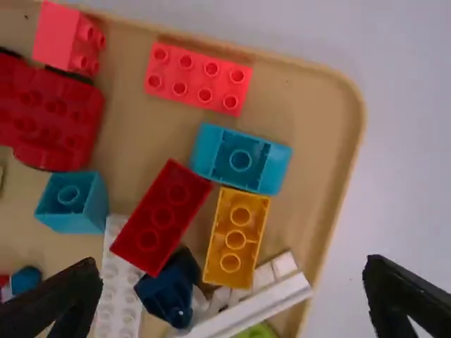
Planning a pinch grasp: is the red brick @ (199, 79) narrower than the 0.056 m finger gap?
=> yes
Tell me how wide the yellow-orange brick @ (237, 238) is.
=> I'd say 0.032 m.
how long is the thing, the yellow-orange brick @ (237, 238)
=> Roughly 0.063 m.
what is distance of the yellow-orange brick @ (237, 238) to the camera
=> About 0.179 m from the camera.
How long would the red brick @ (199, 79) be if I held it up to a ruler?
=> It's about 0.065 m long.
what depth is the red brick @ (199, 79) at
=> Looks like 0.174 m.
